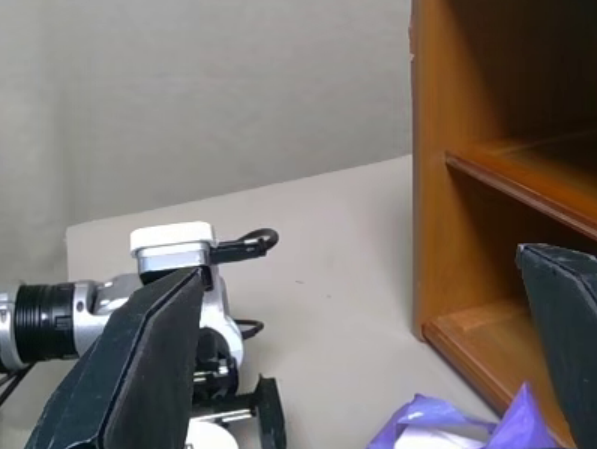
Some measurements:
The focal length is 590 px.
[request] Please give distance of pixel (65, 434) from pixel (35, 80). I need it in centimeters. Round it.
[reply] 70 cm
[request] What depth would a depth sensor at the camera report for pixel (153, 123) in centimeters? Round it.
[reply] 76 cm
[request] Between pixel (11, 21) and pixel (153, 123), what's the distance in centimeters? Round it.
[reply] 20 cm
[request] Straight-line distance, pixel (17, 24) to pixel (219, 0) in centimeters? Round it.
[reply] 23 cm
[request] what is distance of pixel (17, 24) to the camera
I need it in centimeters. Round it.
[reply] 65 cm
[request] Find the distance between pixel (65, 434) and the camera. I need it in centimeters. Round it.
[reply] 6 cm
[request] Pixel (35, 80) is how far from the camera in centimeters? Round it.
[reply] 68 cm
